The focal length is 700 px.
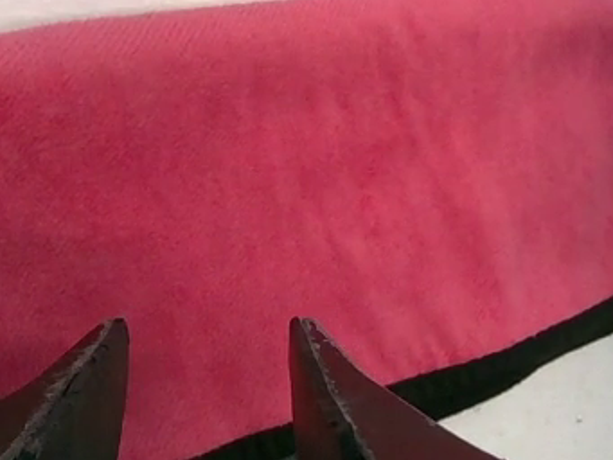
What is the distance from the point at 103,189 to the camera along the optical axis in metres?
0.180

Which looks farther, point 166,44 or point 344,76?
point 344,76

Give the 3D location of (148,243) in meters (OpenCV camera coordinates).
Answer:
(-0.043, 0.004, 0.187)

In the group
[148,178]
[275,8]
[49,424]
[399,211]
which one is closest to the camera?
[49,424]

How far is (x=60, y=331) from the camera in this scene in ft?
0.572

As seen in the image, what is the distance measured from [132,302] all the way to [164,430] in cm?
3.6

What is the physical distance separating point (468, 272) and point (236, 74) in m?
0.114

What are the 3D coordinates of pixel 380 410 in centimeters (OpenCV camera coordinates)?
(1.0, 2.4, 9.7)

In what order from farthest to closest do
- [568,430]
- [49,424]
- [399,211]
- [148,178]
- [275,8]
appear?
[568,430] > [399,211] > [275,8] > [148,178] > [49,424]

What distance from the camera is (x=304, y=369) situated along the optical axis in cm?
11.8

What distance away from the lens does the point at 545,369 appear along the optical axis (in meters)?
0.289

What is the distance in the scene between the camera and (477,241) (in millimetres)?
261

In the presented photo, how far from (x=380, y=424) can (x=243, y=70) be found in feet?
0.439

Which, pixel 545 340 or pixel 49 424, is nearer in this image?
pixel 49 424

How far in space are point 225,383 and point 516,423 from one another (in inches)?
5.29

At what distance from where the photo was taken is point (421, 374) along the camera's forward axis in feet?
0.797

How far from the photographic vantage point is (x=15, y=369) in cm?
16.8

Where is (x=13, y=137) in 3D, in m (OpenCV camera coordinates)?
(-0.072, -0.023, 0.166)

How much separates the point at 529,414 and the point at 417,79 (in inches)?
5.46

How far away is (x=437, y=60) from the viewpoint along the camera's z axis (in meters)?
0.248

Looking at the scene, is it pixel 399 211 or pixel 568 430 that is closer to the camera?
pixel 399 211

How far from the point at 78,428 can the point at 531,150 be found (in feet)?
0.735

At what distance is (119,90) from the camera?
7.05 inches
